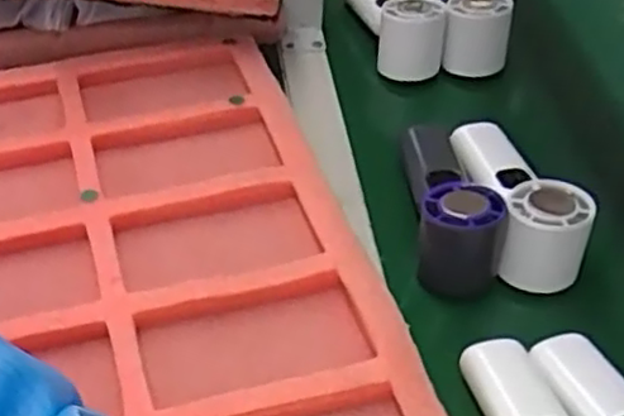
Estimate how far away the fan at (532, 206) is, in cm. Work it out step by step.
Opposite edges: (490, 122), (553, 294)
Physical size ≈ 13.2 cm
Size in pixels = sqrt((553 - 490)^2 + (294 - 122)^2) = 183 px
Focal length ≈ 770 px
Depth = focal length * physical size / size in pixels = 770 * 13.2 / 183 = 55.5 cm
